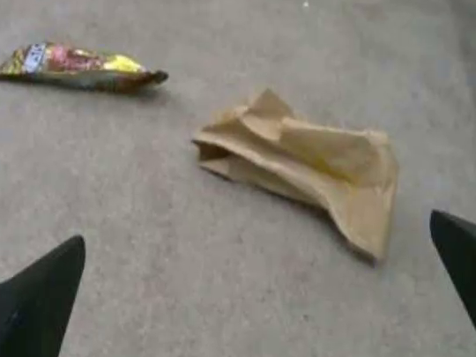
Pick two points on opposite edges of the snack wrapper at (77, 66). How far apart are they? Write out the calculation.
Physical span ~ 19.2 cm
Edges: (8, 59), (166, 77)
Span in the image = sqrt((166 - 8)**2 + (77 - 59)**2) = 159 px
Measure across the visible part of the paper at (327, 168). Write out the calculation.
Physical span ~ 15.8 cm
Edges: (224, 112), (393, 204)
Span in the image = sqrt((393 - 224)**2 + (204 - 112)**2) = 192 px
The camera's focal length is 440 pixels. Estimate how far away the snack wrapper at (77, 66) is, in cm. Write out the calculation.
Depth = focal length * physical span / span in the image = 440 * 19.2 / 159 = 53.1 cm
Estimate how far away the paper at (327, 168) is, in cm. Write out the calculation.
Depth = focal length * physical span / span in the image = 440 * 15.8 / 192 = 36.2 cm
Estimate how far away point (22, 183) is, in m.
0.383
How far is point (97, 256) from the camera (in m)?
0.334
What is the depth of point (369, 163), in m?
0.352
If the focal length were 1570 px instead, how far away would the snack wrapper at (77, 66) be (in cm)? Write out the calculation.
Depth = focal length * physical span / span in the image = 1570 * 19.2 / 159 = 189.6 cm
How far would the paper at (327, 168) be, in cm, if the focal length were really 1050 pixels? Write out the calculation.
Depth = focal length * physical span / span in the image = 1050 * 15.8 / 192 = 86.4 cm
